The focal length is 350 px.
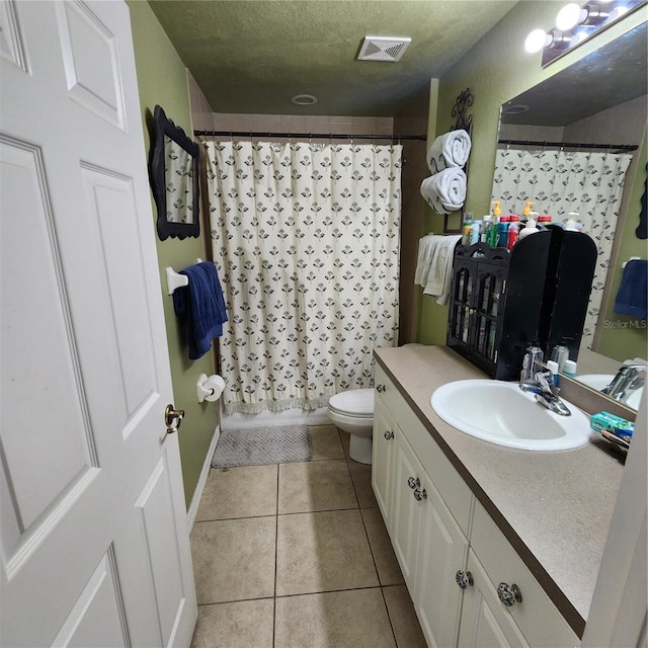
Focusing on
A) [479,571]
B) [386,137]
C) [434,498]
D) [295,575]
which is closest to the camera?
[479,571]

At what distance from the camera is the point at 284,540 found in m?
1.70

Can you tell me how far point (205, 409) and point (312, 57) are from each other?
208 cm

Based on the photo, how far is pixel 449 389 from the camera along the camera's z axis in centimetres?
126

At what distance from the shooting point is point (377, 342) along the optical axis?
255 centimetres

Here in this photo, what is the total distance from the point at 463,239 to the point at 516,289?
434 millimetres

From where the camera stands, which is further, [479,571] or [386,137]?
[386,137]

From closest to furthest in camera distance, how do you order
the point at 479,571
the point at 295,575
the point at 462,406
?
the point at 479,571
the point at 462,406
the point at 295,575

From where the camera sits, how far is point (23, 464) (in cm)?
49

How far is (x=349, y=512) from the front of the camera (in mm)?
1854

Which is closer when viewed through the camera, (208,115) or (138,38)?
(138,38)

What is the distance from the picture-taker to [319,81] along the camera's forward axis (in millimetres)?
2057

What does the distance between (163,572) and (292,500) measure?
104 cm

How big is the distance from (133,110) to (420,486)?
4.55 ft

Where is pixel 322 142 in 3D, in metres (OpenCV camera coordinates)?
(-0.01, -1.40, 2.67)

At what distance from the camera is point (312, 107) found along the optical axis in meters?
2.49

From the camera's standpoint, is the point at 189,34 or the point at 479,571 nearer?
the point at 479,571

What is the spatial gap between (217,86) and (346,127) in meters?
1.00

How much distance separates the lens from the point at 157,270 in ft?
3.28

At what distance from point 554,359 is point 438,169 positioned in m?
1.10

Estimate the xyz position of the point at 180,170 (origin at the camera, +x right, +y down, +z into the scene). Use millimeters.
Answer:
(-692, -741, 1670)

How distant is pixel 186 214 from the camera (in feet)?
5.92

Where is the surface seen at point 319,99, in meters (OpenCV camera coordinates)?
(-0.03, -1.51, 2.33)
